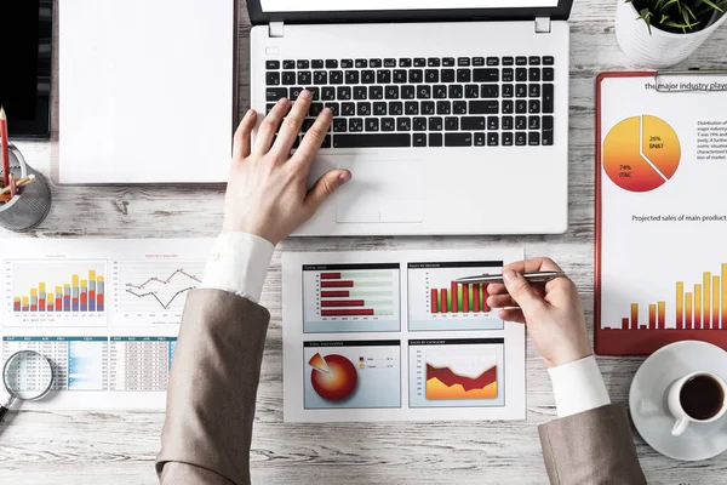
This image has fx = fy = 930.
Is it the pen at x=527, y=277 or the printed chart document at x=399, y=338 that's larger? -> The printed chart document.
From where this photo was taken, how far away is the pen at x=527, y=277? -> Roughly 43.6 in.
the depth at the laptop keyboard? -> Roughly 44.1 in.
